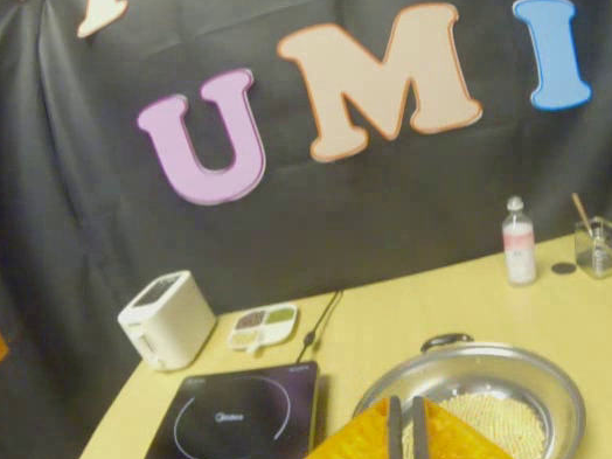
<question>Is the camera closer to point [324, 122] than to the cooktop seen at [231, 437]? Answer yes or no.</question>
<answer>No</answer>
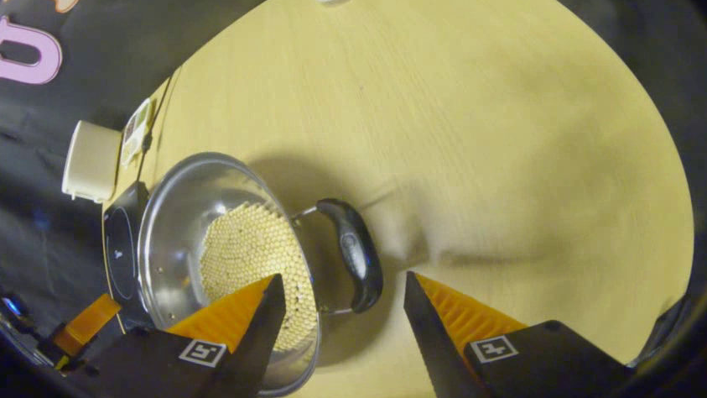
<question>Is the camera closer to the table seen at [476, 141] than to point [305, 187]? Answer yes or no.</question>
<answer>Yes</answer>
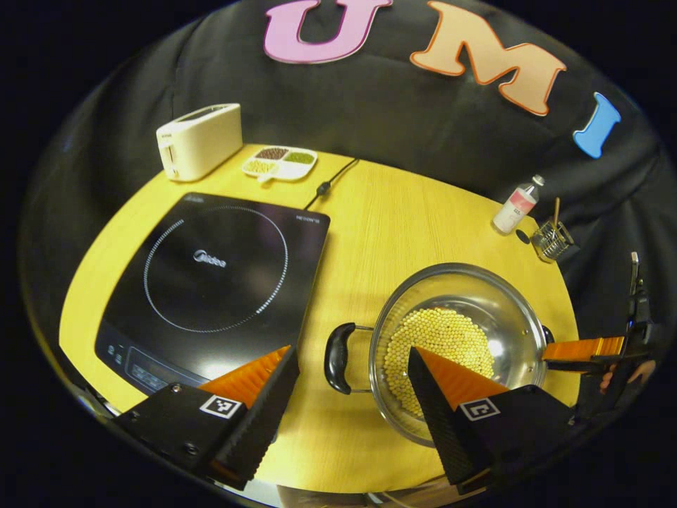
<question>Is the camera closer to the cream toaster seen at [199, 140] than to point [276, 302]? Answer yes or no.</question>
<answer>No</answer>
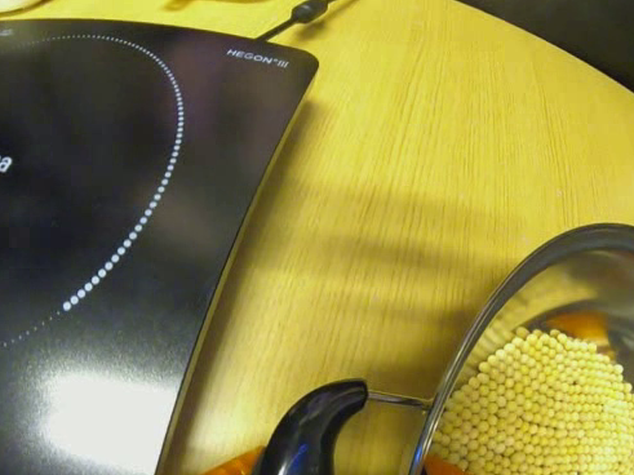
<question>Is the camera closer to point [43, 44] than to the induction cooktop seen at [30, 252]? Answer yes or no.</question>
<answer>No</answer>
